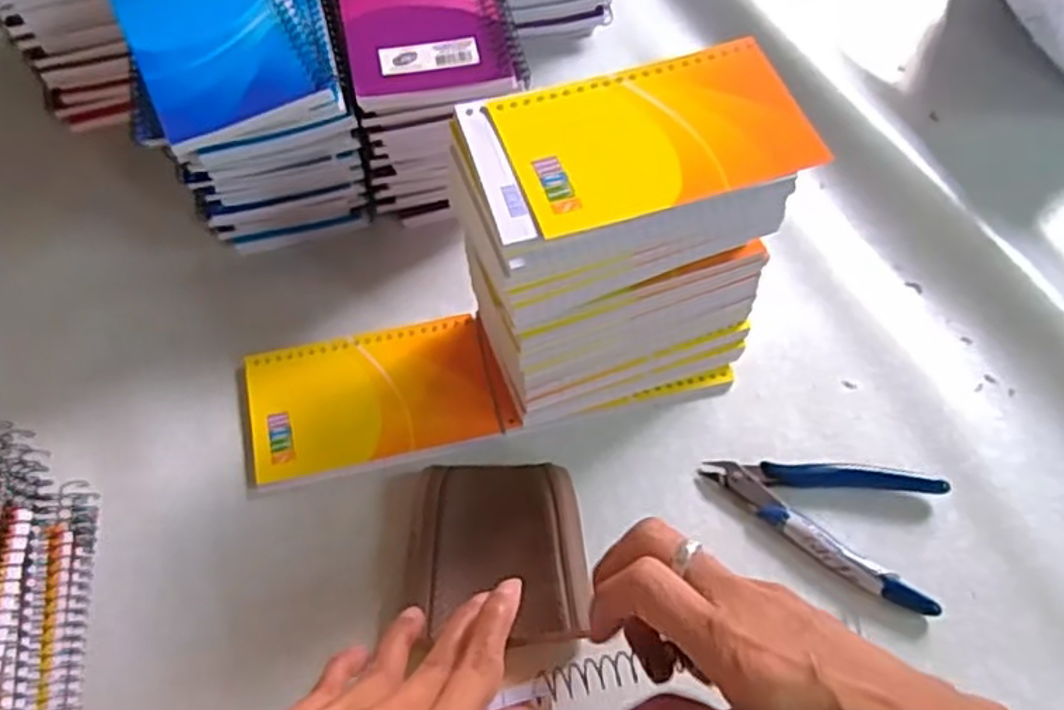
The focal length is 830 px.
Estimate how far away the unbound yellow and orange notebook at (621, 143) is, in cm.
36.1
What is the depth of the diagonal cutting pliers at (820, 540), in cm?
41.8
